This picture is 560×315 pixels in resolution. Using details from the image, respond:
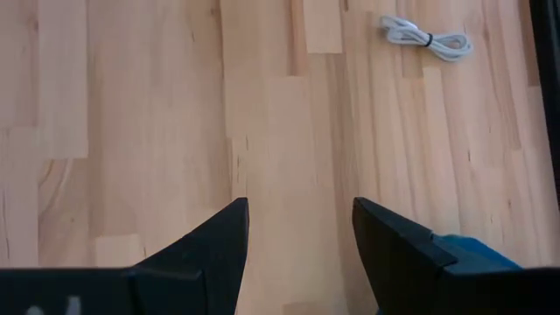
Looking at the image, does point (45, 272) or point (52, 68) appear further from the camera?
point (52, 68)

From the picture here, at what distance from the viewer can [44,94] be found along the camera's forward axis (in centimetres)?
28.5

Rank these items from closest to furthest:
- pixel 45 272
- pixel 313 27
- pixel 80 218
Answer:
pixel 45 272 < pixel 80 218 < pixel 313 27

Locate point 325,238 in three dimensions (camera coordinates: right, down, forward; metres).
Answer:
(0.051, 0.085, 0.305)

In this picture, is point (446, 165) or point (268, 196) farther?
point (446, 165)

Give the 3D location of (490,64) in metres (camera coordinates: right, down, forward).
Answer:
(0.265, -0.119, 0.350)

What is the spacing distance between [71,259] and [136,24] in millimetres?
250

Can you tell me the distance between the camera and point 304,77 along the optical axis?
12.54 inches

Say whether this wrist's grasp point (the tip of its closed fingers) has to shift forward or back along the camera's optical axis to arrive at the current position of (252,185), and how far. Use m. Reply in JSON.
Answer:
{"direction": "forward", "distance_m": 0.191}

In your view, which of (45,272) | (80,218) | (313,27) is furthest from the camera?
(313,27)

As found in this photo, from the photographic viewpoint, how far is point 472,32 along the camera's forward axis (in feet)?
1.151

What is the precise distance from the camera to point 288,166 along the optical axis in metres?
0.306

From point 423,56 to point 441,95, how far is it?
0.052 metres

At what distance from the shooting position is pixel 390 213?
0.091 m

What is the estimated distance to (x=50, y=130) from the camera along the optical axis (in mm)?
282

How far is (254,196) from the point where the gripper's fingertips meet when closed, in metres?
0.194

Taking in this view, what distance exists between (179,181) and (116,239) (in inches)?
3.25

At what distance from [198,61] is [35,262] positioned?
25.4 cm

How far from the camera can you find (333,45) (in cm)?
32.6

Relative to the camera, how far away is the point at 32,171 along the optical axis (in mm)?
276

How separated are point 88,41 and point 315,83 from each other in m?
0.246

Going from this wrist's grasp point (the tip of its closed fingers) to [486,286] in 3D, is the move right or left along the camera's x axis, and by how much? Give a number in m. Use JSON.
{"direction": "right", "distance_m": 0.025}

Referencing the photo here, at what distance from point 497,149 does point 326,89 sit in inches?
8.77

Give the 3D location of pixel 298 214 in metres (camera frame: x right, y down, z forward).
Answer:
(0.022, 0.059, 0.303)

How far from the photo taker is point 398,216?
8.9 cm

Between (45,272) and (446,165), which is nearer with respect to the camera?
(45,272)

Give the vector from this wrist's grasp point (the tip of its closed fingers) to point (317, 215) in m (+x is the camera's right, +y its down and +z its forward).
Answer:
(0.031, 0.042, 0.197)
